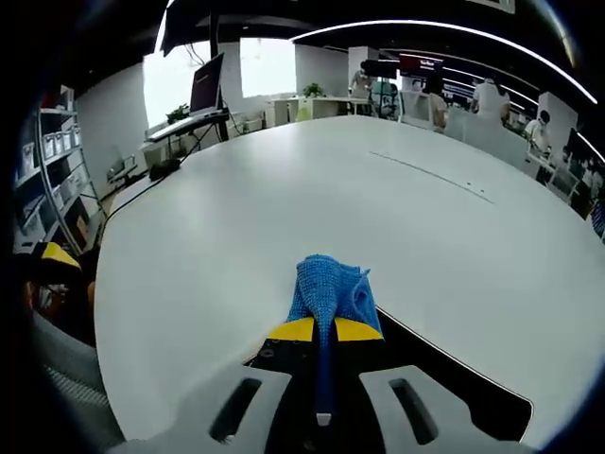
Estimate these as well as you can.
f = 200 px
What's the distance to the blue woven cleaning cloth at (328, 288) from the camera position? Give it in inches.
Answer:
4.5
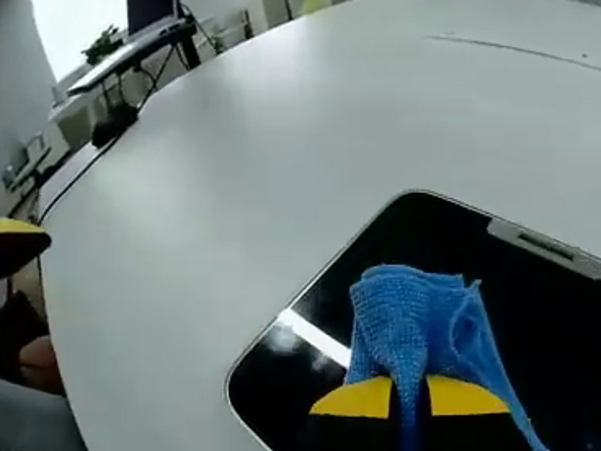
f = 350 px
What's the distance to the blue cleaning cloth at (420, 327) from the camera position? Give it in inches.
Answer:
4.2
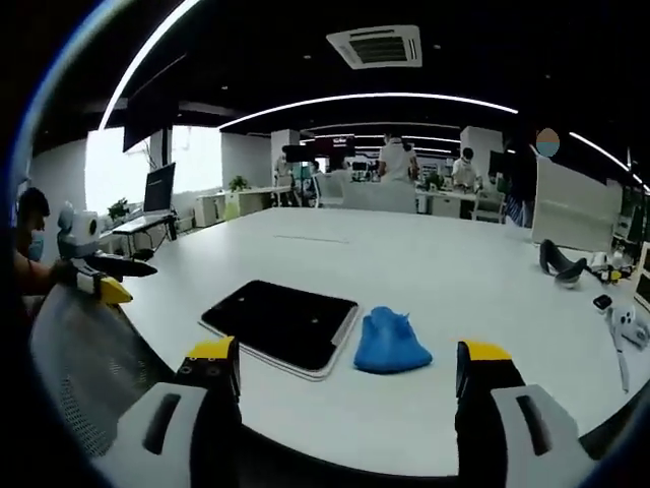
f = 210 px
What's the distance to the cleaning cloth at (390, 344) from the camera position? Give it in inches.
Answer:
9.1
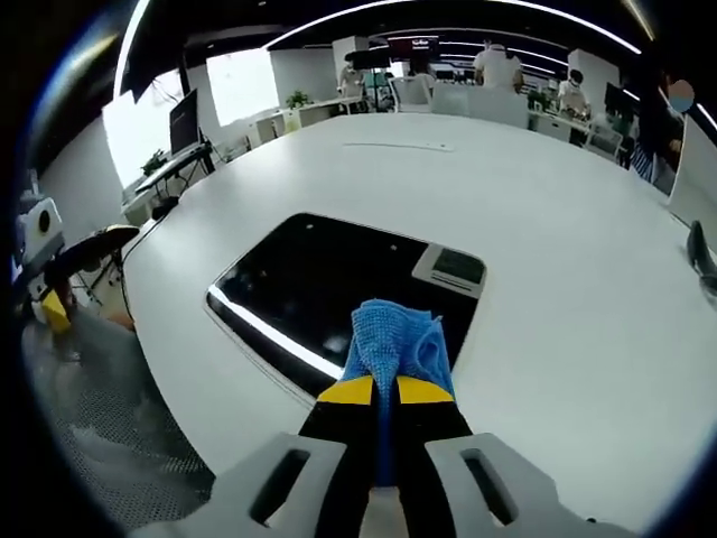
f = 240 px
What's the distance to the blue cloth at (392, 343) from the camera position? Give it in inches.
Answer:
4.3
